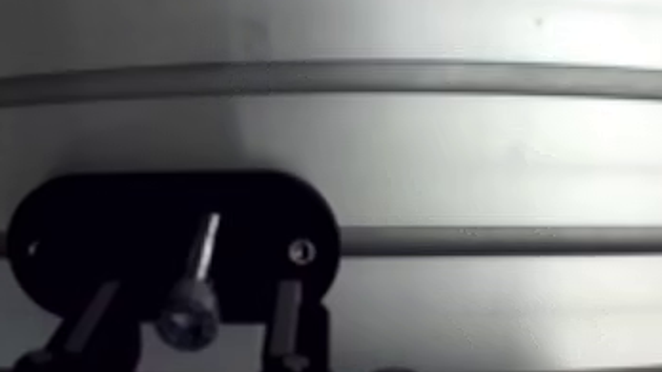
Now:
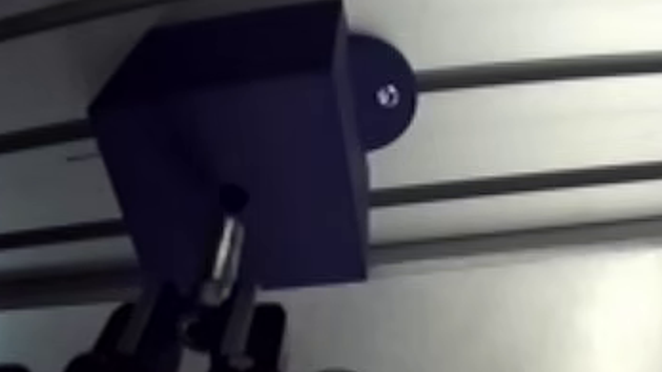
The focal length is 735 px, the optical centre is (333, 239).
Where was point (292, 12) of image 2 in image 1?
out of view
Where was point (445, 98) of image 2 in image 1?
out of view
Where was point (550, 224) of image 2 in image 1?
out of view
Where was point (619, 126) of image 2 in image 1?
out of view
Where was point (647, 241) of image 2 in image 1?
out of view
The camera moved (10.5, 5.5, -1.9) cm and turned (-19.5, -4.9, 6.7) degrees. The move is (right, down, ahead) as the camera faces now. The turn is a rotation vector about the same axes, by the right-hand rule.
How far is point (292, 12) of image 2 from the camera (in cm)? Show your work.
In image 1: out of view, so can't triangulate
Depth by eye ≈ 24.7 cm
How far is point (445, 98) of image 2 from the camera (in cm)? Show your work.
In image 1: out of view, so can't triangulate
Depth by eye ≈ 27.6 cm
